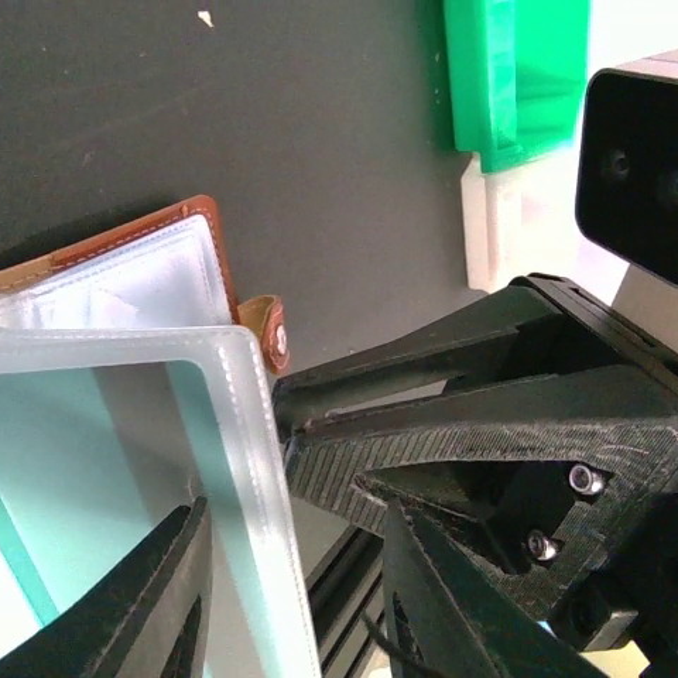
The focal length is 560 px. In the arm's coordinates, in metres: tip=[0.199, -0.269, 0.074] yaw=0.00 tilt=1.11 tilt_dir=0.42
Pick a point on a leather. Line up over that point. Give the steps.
Leather: pixel (260, 314)
Going straight down, the gripper lands at: (256, 525)
Error right in the image ≈ 0.065 m
Error up in the image ≈ 0.036 m
Image right, in the arm's axes = (cos(yaw), sin(yaw)) = (cos(0.00), sin(0.00)) = (1.000, 0.000)
Image up, in the arm's axes = (-sin(yaw), cos(yaw)) = (0.000, 1.000)
Move = error right × image right + error up × image up = 0.065 × (1.000, 0.000) + 0.036 × (0.000, 1.000) = (0.065, 0.036) m
Target = tip + move = (0.199, -0.269) + (0.065, 0.036) = (0.264, -0.233) m
Distance to move = √(0.065² + 0.036²) = 0.074 m
Already lined up (within 0.02 m)? 0.074 ≥ 0.02, so no
